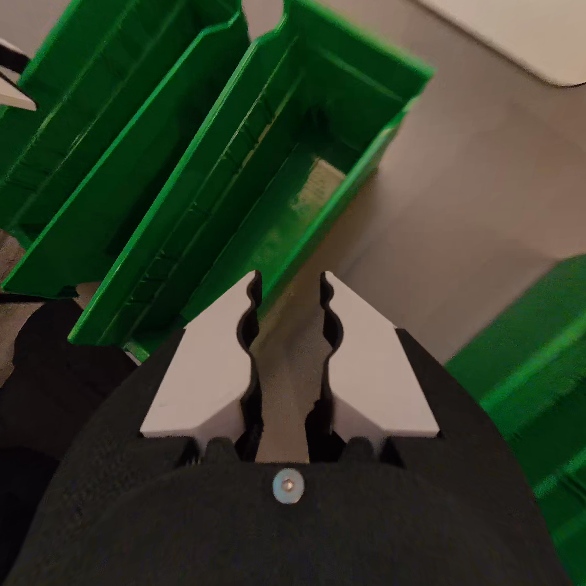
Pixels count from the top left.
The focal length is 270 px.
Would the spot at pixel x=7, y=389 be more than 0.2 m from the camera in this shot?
Yes
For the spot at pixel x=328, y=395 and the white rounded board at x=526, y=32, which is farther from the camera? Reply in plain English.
The white rounded board at x=526, y=32 is further away.
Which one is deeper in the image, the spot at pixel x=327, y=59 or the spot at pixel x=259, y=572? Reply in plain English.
Probably the spot at pixel x=327, y=59.
